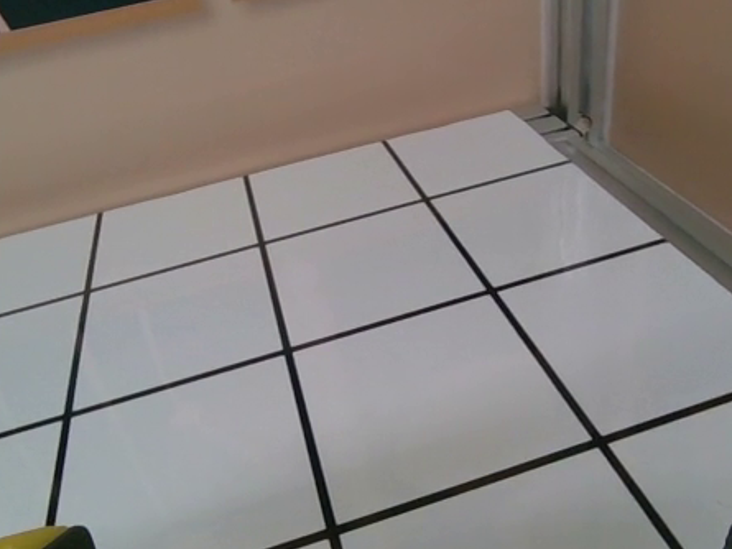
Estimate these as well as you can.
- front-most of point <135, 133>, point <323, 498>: point <323, 498>
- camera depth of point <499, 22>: 19.2 inches
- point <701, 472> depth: 8.3 inches
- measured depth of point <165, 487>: 9.7 inches
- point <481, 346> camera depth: 11.1 inches
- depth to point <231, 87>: 18.3 inches
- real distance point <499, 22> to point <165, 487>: 15.8 inches
